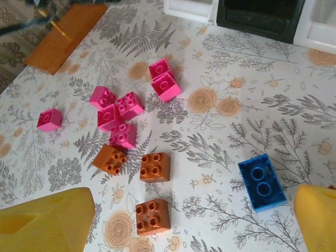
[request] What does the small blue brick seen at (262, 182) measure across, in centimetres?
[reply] Best guess: 3.1 cm.
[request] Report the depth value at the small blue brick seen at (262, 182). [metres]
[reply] About 0.222 m from the camera.
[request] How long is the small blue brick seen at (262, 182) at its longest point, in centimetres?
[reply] close to 4.7 cm
